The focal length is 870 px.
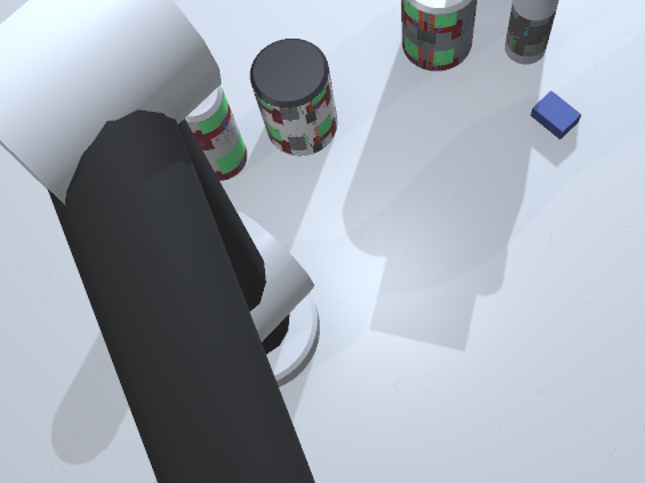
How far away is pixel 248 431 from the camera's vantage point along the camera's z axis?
0.391 meters

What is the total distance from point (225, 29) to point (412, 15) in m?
0.228

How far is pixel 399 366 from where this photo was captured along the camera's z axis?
31.69 inches

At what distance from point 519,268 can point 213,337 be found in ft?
1.622

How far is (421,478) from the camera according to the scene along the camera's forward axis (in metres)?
0.769

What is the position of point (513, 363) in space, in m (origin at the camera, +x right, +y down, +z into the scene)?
(0.175, 0.112, 0.796)

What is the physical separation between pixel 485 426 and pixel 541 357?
0.270 ft

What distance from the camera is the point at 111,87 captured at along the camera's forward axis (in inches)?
15.23

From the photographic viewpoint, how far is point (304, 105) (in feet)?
2.597

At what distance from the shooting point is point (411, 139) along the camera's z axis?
0.884 metres

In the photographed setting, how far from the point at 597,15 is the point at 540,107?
0.452ft

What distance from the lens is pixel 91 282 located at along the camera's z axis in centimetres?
39.9

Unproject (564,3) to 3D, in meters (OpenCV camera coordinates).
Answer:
(0.258, -0.255, 0.922)

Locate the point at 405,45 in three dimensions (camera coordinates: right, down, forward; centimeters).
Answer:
(8.6, -20.3, 89.6)

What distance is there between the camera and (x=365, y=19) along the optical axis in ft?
3.079

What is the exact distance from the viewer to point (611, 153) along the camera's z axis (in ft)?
2.814
